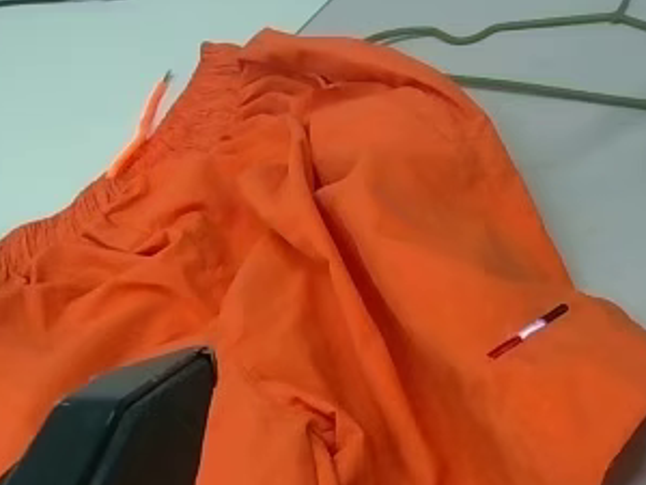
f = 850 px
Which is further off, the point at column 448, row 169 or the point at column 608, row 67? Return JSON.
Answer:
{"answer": "point at column 608, row 67"}
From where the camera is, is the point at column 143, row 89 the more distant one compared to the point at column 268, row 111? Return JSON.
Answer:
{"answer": true}
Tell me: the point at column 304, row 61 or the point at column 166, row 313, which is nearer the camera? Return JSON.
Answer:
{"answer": "point at column 166, row 313"}
